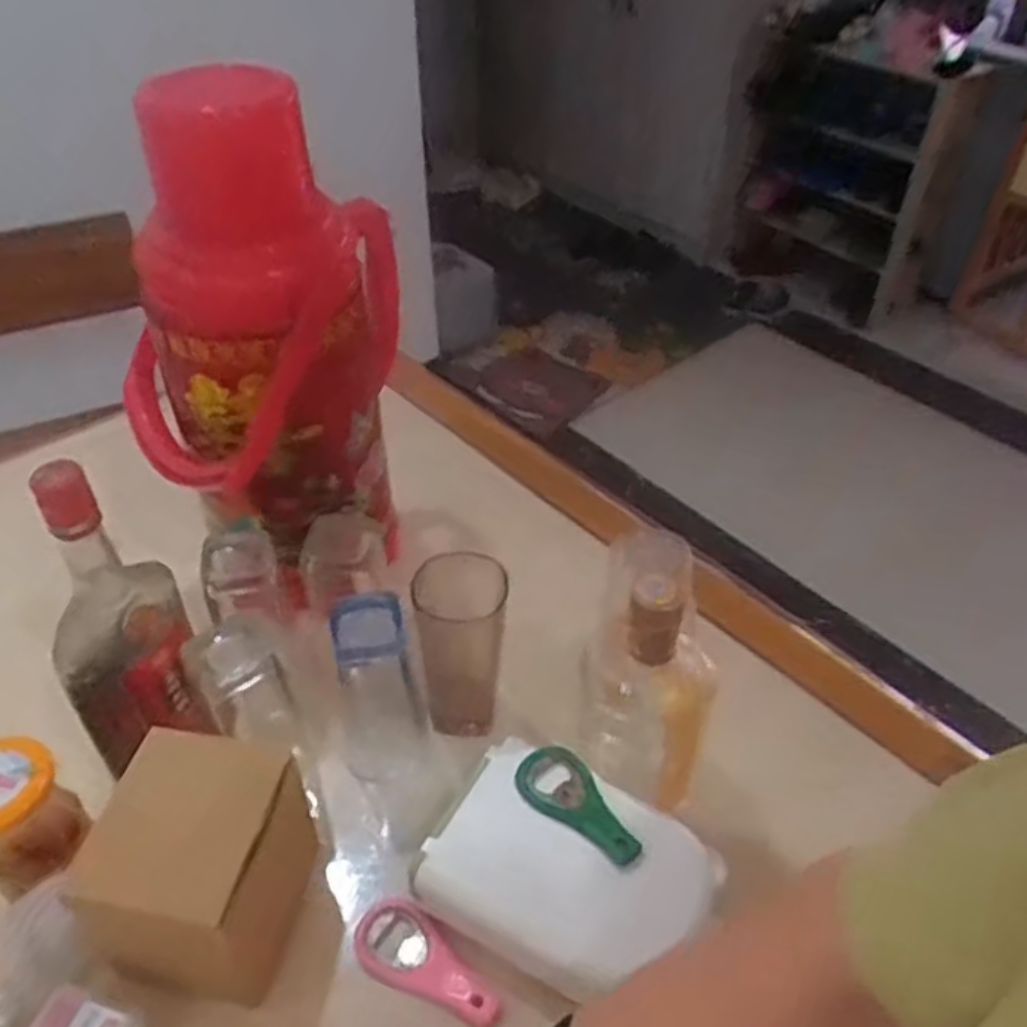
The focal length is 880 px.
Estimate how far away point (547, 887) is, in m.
0.523
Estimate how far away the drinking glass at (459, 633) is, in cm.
63.0
